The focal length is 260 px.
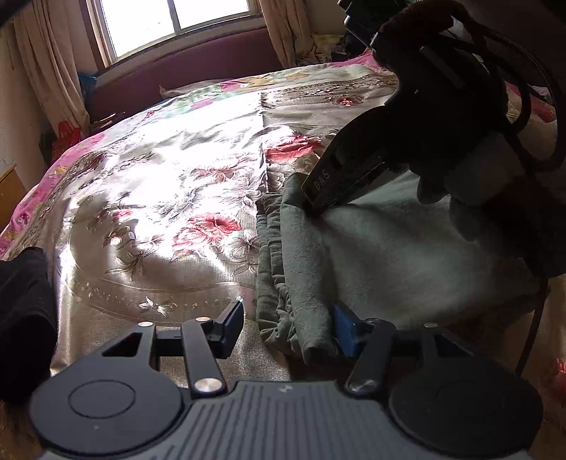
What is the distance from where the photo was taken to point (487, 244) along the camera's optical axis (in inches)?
4.72

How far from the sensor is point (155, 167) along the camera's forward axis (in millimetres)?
443

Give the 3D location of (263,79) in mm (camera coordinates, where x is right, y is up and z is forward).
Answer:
(-84, 664, 910)

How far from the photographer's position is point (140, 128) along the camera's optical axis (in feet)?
2.452

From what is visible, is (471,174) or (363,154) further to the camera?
(363,154)

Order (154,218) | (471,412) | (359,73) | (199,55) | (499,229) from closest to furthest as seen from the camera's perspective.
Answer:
(471,412), (499,229), (154,218), (359,73), (199,55)

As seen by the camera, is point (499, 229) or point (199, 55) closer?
point (499, 229)

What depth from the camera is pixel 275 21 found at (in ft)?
4.858

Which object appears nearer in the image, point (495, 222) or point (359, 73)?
point (495, 222)

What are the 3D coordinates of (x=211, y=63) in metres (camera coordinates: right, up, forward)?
(-0.561, 1.391, 1.618)

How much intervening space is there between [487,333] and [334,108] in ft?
1.798

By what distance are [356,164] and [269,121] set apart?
0.426 meters

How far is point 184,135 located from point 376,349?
0.596m

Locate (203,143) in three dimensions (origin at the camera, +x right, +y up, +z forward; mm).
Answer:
(-161, 203, 483)

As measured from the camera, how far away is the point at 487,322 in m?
0.134

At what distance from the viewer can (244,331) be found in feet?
0.562

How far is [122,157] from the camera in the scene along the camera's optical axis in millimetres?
522

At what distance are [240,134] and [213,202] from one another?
221 millimetres

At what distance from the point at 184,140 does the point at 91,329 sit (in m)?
0.441

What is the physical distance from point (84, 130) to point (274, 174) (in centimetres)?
212.6

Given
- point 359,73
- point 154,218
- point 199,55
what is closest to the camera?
point 154,218

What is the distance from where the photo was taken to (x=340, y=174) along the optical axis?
5.51 inches

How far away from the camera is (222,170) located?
386 millimetres
